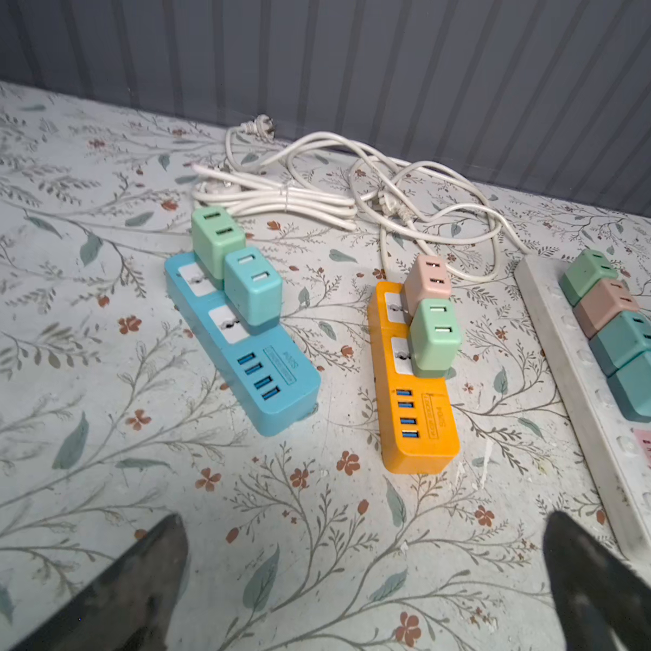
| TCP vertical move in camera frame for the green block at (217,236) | Up. |
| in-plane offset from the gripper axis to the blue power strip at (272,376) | 2.5 in to the left; 2.3 in down. |
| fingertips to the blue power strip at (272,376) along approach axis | 6.1 in. |
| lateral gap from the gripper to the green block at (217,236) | 4.0 in to the left. |
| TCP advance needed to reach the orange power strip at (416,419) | 5.8 in. |
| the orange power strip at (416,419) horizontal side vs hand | Right. |
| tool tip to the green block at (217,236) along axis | 7.9 in. |
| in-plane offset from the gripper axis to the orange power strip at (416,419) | 1.6 in to the right; 3.5 in down. |
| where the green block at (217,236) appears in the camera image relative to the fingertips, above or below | Above. |
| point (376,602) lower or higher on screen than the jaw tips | Lower. |
